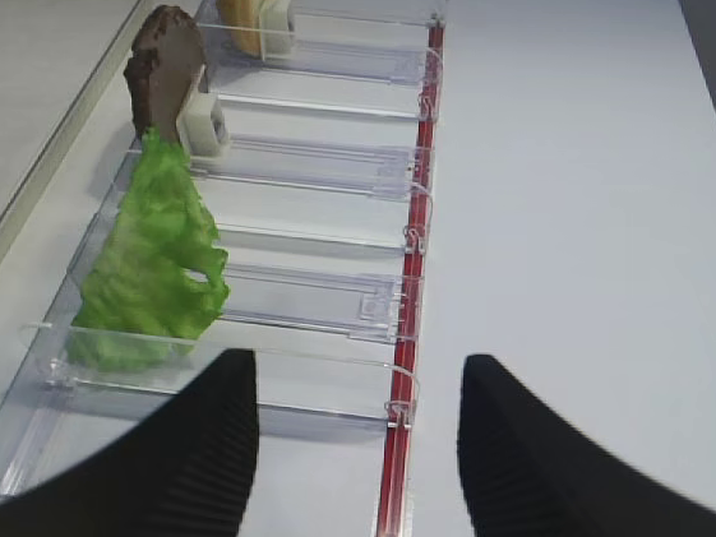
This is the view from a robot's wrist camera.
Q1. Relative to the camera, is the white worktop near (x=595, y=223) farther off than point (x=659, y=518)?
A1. yep

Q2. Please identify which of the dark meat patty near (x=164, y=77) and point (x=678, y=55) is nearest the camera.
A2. the dark meat patty near (x=164, y=77)

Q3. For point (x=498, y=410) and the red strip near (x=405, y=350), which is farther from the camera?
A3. the red strip near (x=405, y=350)

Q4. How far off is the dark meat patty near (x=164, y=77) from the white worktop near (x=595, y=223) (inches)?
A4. ~10.3 inches

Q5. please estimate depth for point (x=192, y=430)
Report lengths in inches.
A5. ~3.4 inches

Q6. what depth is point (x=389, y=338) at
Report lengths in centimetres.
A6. ~32.5 centimetres

